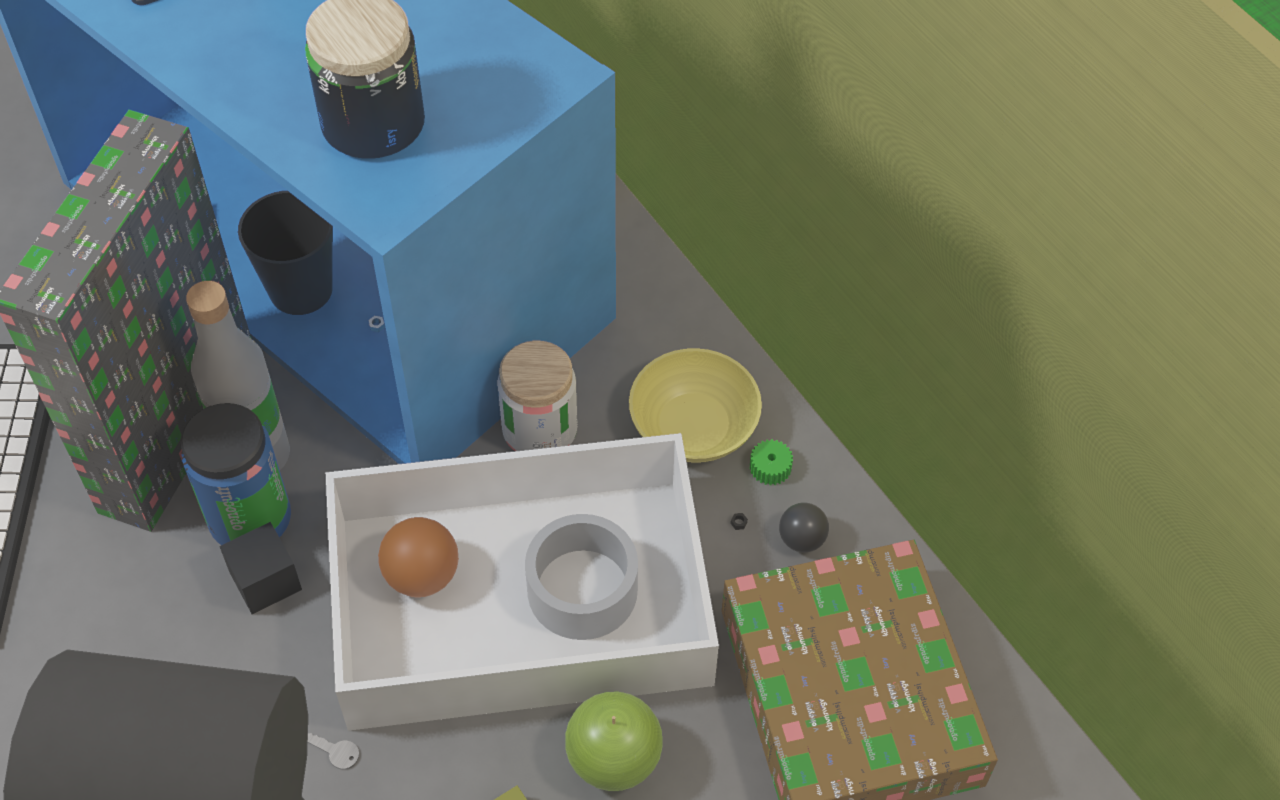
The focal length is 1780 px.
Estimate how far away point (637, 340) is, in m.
1.658
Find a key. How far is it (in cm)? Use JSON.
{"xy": [337, 751], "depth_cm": 142.9}
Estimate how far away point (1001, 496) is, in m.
2.027
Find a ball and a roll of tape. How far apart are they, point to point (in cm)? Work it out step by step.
Ball: at (418, 557), depth ≈ 145.6 cm
Roll of tape: at (573, 540), depth ≈ 151.5 cm
Offset in the image plane ≈ 12.5 cm
Depth offset = 151.5 - 145.6 = 5.9 cm
Distance = √(offset in the image plane² + depth offset²) = √(12.5² + 5.9²) = 13.8 cm
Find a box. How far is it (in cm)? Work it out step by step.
Position in the image: (856, 680)
Opposite edges: (753, 714), (956, 652)
Size in the image = √((956 - 753)² + (714 - 652)²) = 212 px
Real size ≈ 17.0 cm
Distance from the camera = focal length × real size / size in the image = 1780 × 17.0 / 212 = 142.7 cm
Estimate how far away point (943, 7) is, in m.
1.672
